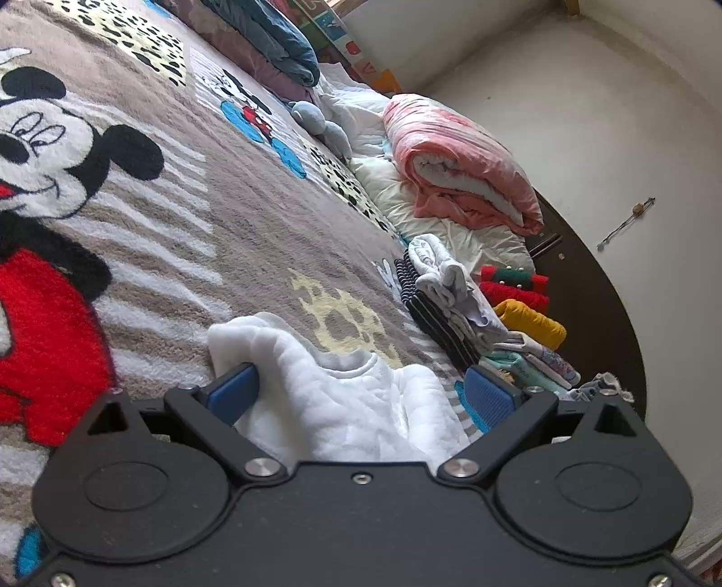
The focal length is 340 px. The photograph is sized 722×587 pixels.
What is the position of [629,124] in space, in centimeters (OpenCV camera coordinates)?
(126.2, -78.7, 107.4)

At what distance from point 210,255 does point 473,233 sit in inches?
34.18

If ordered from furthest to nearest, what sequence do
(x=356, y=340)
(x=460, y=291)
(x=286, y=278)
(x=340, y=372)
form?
(x=460, y=291) > (x=356, y=340) > (x=286, y=278) > (x=340, y=372)

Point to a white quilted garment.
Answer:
[343,402]

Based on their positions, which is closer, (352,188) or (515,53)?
(352,188)

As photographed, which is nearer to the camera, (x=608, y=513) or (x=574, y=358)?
(x=608, y=513)

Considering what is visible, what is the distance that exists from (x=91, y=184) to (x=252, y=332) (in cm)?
12.1

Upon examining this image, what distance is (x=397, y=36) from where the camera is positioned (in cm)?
132.4

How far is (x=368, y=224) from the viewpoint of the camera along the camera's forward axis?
65.1 cm

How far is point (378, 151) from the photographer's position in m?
1.120

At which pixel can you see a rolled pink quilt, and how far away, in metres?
(460, 158), 0.875 metres

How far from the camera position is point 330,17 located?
43.20 inches

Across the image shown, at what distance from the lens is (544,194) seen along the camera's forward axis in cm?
127.4

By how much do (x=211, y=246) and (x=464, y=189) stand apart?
34.09 inches

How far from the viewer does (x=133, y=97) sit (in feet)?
0.682

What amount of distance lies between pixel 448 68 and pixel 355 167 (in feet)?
3.945

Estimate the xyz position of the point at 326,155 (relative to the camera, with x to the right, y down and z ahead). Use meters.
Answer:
(-0.096, -0.352, 0.823)

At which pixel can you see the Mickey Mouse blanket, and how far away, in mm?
[190,212], 195 mm

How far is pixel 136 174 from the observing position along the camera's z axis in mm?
164

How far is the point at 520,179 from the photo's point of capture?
3.238 feet
